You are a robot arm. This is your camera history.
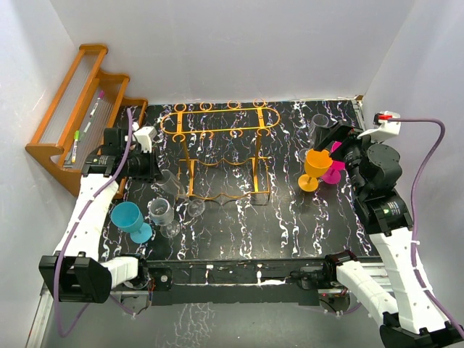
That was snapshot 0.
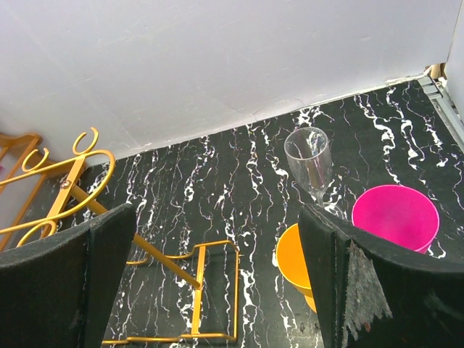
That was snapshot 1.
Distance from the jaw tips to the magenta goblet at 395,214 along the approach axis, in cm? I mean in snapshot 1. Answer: It's 10.0 cm.
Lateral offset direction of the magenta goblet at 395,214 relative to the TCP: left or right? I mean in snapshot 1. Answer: That's right.
